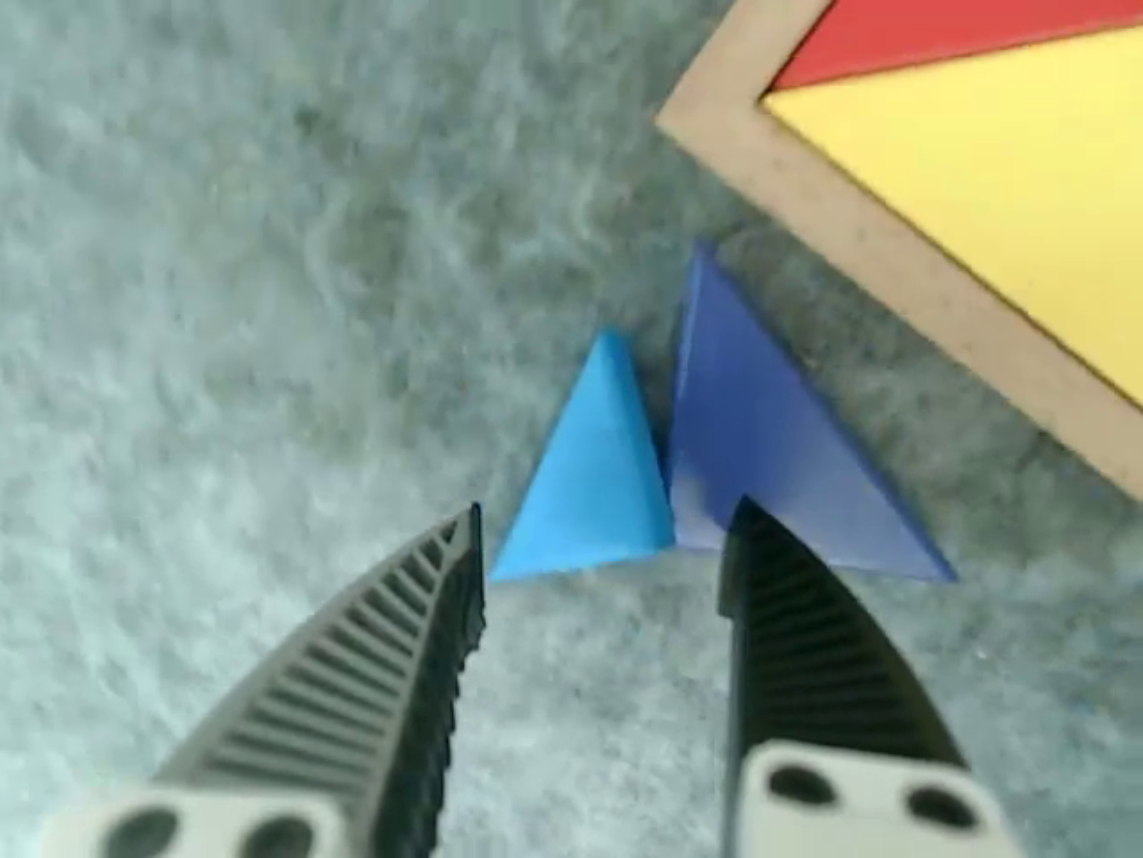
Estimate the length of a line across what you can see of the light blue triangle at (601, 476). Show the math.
True size ~ 2.2 cm
Edge pixels: (545, 451), (668, 507)
Size in pixels = sqrt((668 - 545)**2 + (507 - 451)**2) = 135 px
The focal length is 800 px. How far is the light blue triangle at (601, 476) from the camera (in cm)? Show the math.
Distance from the camera = focal length * true size / size in pixels = 800 * 2.2 / 135 = 13.0 cm
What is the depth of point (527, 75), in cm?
11.8
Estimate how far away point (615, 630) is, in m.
0.148
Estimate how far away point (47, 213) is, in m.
0.133
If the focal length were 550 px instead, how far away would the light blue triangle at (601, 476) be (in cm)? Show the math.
Distance from the camera = focal length * true size / size in pixels = 550 * 2.2 / 135 = 9.0 cm
